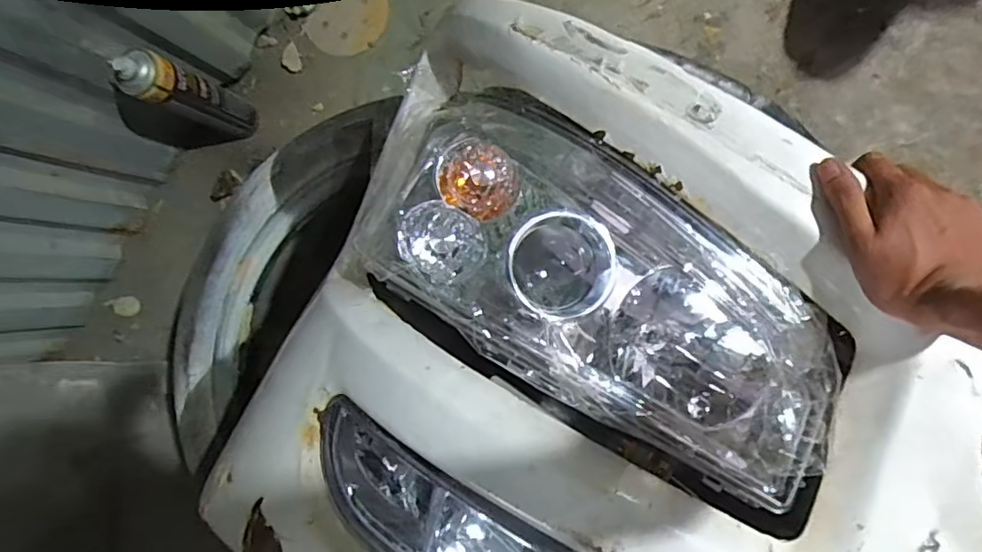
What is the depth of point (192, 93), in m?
0.803
